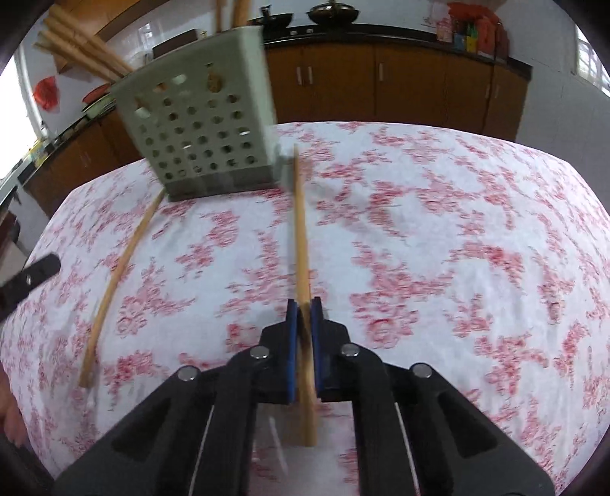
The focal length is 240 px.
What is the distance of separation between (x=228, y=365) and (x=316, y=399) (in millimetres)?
54

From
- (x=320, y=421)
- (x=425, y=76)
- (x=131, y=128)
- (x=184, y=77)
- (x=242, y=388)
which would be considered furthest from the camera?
(x=425, y=76)

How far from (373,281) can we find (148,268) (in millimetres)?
172

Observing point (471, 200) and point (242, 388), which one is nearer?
point (242, 388)

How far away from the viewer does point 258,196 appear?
0.199m

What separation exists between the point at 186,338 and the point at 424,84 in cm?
147.0

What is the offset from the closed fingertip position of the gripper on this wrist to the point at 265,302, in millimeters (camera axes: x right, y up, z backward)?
(-24, 5, -6)

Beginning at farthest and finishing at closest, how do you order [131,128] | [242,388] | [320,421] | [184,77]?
[131,128] > [184,77] > [320,421] > [242,388]

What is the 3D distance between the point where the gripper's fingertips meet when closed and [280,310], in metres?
0.015

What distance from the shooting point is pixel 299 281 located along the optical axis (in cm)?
13.9

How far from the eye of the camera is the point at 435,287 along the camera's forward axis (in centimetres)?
12.6

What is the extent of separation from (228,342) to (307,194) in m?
0.130

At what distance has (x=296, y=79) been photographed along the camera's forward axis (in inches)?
39.43

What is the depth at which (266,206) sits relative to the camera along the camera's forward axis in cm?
18.8

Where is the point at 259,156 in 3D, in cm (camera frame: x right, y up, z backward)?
(-3.7, 7.6, -18.1)

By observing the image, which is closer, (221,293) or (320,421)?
(320,421)

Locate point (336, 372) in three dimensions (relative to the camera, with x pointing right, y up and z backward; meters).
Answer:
(0.011, -0.042, -0.072)

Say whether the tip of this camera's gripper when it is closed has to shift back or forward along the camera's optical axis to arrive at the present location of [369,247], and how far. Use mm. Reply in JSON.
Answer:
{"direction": "forward", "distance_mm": 23}

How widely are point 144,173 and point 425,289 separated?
0.365 m

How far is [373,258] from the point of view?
14.6 centimetres

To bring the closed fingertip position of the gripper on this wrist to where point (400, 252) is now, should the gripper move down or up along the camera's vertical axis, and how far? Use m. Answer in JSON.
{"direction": "up", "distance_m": 0.035}

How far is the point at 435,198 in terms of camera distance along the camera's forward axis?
176 mm

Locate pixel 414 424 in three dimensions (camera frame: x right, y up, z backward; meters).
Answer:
(0.035, -0.055, -0.052)

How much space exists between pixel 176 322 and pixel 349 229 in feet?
0.441

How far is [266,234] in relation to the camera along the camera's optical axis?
6.65 inches

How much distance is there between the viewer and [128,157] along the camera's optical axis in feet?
4.227
